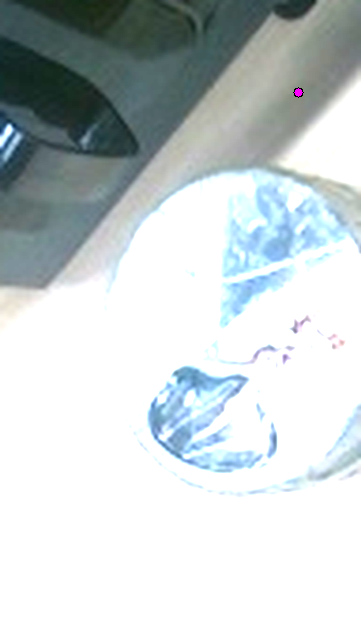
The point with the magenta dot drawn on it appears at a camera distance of 26 cm.
